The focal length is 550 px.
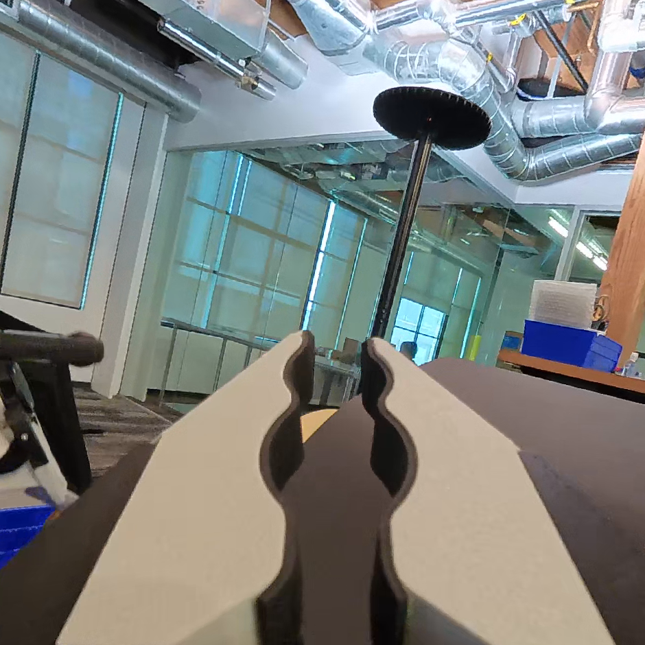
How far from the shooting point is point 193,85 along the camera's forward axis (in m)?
5.168

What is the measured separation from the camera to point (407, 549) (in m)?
0.072

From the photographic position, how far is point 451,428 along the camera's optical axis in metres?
0.096

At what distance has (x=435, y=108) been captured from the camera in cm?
188.5

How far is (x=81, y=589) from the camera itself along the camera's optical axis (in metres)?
0.067

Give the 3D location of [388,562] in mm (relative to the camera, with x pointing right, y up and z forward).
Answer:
(9, -33, 70)

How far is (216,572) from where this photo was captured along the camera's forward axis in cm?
6.9

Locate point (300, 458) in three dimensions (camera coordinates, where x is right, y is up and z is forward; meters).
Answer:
(-0.004, -0.029, 0.108)

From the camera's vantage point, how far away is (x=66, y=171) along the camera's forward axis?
5.241m

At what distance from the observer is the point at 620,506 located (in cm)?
38.0

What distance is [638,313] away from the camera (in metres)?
2.424
